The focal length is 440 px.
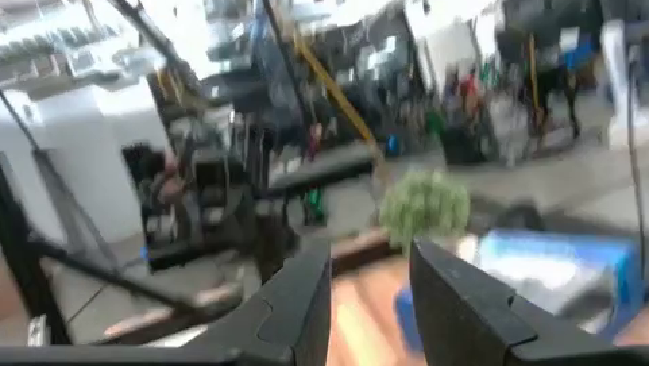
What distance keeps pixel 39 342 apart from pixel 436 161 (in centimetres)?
441.1

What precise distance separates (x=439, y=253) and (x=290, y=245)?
70.6 cm

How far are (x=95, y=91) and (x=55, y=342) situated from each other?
4274 millimetres

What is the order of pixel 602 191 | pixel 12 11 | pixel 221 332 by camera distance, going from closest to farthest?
pixel 221 332 < pixel 602 191 < pixel 12 11

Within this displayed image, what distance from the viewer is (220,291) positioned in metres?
0.825

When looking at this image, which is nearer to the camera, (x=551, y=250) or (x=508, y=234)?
(x=551, y=250)

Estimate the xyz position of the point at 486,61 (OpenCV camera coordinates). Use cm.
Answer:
(160.8, -120.4, 425.6)

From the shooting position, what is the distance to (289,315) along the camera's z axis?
6.7 centimetres

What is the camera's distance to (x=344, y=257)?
78.5cm

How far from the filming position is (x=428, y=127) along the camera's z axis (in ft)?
15.361

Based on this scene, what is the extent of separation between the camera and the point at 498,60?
4163 mm

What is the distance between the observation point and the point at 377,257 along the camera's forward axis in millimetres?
778

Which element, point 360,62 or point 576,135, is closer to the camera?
point 576,135

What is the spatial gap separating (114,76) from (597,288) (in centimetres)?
477.3

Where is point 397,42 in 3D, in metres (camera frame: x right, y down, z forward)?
(0.786, -1.507, 4.645)

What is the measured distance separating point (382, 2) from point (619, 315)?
4.642 metres

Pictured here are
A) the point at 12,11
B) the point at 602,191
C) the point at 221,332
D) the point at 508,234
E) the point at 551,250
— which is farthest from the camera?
the point at 12,11

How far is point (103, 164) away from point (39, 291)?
4188mm

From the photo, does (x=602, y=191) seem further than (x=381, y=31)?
No

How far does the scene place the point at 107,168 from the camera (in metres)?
4.465

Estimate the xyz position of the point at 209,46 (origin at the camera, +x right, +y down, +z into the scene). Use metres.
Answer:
(-1.194, -1.426, 4.571)

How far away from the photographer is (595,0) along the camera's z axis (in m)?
3.838

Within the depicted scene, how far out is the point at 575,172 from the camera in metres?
3.377
